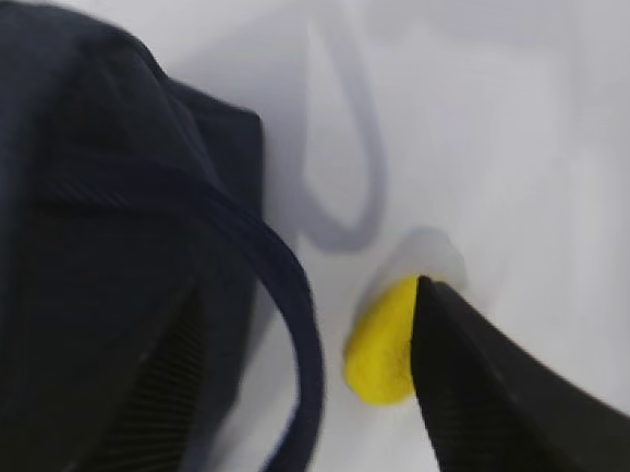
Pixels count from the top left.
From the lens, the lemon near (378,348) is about 11 in away.
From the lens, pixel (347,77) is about 13 in away.
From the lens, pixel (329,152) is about 13 in away.
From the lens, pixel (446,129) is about 12 in away.
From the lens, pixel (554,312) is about 11 in away.
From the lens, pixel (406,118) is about 13 in away.
